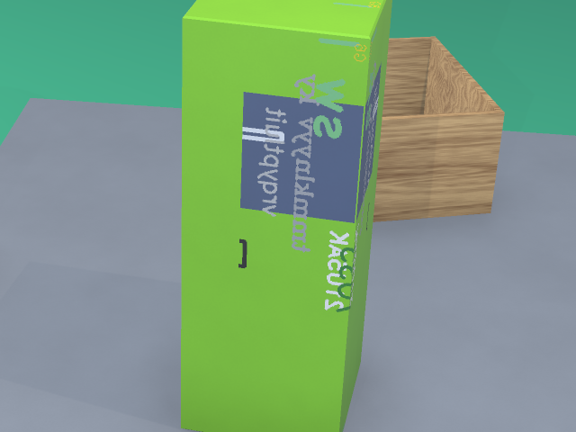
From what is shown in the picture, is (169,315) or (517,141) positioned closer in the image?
(169,315)

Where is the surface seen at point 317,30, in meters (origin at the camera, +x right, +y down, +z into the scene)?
(0.011, -0.070, 0.473)

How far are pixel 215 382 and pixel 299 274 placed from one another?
0.070 metres

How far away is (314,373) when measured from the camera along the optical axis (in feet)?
1.790

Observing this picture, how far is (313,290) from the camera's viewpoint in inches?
20.71

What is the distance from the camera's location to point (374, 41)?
19.12 inches

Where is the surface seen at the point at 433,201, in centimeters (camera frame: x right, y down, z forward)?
(8.7, -0.9, 75.6)

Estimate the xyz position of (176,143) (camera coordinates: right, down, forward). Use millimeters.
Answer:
(-74, -48, 836)

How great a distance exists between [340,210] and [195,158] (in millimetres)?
62

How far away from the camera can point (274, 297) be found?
531mm

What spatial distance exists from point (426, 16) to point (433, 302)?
454mm

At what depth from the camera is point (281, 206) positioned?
0.510 metres

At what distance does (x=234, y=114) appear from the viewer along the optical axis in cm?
49.5

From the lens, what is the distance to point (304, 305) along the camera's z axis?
0.530m

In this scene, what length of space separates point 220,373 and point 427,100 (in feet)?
1.169

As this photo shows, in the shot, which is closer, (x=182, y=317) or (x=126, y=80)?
(x=182, y=317)

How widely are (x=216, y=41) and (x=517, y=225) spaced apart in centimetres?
33.0

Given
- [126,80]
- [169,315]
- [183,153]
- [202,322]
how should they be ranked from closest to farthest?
[183,153] < [202,322] < [169,315] < [126,80]

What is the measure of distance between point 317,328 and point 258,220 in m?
0.055

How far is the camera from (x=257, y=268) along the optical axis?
0.526 m

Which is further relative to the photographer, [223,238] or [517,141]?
[517,141]

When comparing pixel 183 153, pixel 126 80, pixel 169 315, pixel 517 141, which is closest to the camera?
pixel 183 153

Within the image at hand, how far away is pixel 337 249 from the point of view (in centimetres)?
51.5
